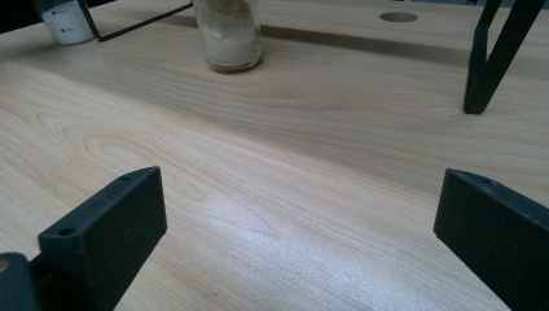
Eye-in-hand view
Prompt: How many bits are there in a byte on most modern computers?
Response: Eight bits

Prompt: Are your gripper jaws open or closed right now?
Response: Open

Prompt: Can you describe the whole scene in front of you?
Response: You are looking across a pale wooden surface, with your dark gripper jaws on either side of the view. Towards the back there is a clear glass container with something pale inside, a white object at the upper left, and thin black metal supports. A round grey disc or hole is visible in the surface at the upper right, and shadows fall across the wood.

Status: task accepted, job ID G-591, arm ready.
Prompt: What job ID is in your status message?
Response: G-591

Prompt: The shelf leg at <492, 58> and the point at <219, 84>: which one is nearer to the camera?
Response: I'd say the shelf leg at <492, 58>.

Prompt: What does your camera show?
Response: A light wood-grain tabletop seen between two dark gripper jaws, with a clear glass container, a white object and black metal supports towards the back.

